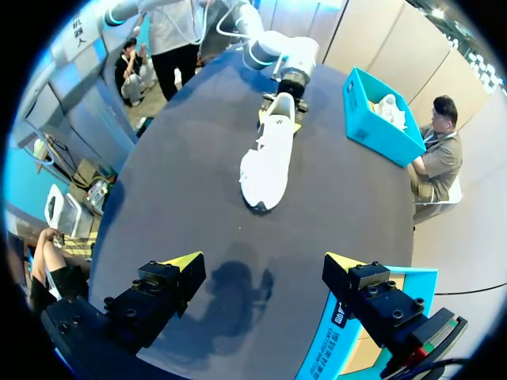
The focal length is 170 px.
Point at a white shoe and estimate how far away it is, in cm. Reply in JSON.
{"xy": [264, 164], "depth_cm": 33.1}
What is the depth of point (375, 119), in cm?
38.1
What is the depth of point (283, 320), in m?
0.294
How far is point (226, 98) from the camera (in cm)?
48.8
